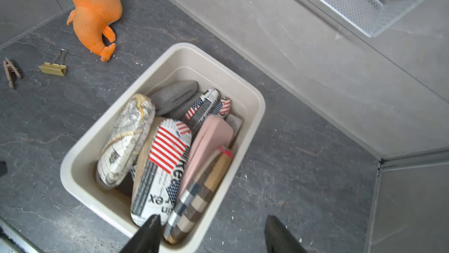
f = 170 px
How far from the tips of my gripper is the plaid case at pixel x=198, y=195?
=> 170 millimetres
